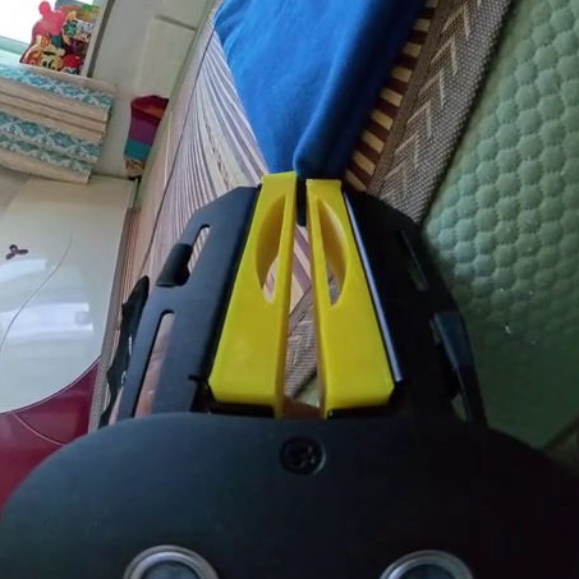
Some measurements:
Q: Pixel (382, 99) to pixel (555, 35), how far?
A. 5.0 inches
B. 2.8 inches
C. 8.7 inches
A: A. 5.0 inches
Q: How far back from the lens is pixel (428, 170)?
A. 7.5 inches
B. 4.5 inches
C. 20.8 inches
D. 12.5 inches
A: A. 7.5 inches
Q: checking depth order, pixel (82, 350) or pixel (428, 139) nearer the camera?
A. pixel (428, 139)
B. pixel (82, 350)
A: A. pixel (428, 139)
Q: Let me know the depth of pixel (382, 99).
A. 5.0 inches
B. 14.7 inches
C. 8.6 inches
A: C. 8.6 inches
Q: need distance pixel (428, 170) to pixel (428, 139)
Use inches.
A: 0.7 inches
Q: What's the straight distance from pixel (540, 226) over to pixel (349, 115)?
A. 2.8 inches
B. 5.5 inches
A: B. 5.5 inches
